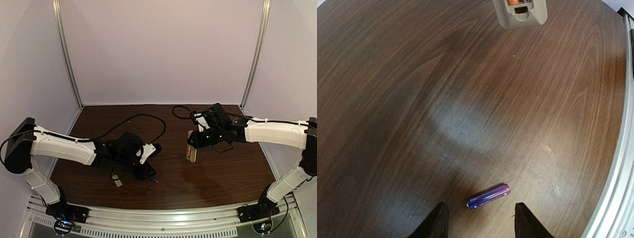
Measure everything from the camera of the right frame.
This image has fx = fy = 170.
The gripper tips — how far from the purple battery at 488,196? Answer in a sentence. It's 6.0 cm.
